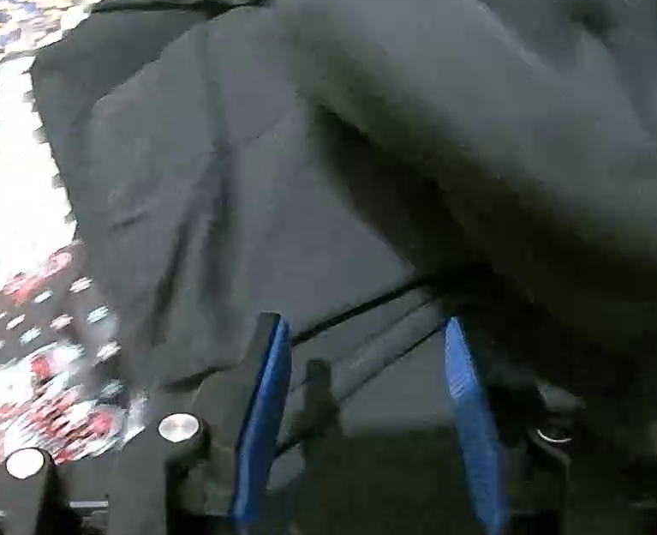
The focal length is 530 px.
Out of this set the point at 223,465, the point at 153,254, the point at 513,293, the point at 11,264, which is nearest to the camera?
the point at 223,465

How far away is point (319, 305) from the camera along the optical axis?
0.17 metres

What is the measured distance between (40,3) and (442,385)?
0.43 metres

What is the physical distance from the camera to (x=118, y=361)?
0.22m

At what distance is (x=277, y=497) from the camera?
15.1 centimetres

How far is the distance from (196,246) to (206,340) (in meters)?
0.04

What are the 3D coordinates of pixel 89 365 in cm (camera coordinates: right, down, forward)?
(-10.4, 4.5, 21.2)

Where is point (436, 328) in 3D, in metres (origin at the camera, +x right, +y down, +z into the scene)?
(0.033, 0.019, 0.158)

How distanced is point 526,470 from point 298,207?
129mm

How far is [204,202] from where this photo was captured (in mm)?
195

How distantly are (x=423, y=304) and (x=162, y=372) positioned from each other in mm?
93

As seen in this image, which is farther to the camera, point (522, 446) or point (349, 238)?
point (349, 238)

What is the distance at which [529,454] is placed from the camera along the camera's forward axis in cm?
7.4

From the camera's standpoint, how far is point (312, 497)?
0.15m

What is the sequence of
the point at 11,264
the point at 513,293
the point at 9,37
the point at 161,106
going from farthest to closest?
1. the point at 9,37
2. the point at 11,264
3. the point at 161,106
4. the point at 513,293

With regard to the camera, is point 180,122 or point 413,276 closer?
point 413,276

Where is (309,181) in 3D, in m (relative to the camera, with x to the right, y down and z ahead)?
(-0.007, -0.030, 0.185)

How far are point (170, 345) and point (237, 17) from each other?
0.15 meters

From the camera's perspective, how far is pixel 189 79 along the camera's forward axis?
21.7 cm

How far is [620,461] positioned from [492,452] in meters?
0.02

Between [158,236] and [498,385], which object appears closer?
[498,385]

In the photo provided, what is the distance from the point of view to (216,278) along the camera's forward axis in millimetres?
183

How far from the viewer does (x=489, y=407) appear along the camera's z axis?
0.09 meters
